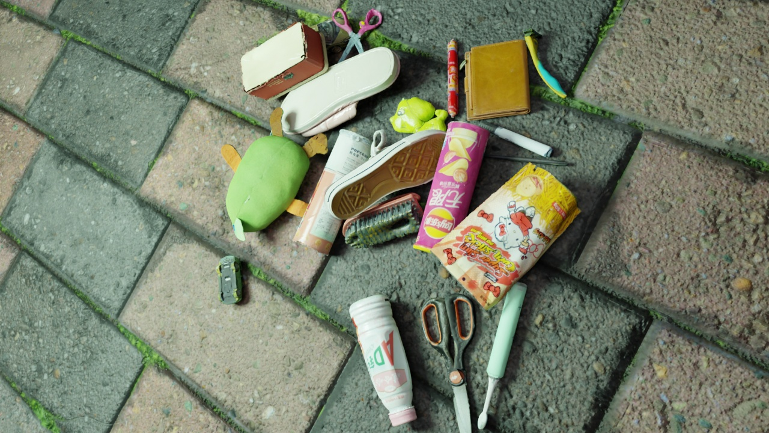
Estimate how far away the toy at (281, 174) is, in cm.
102.5
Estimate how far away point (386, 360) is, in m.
0.834
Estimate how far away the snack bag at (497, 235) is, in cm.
82.3
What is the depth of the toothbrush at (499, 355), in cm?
82.1
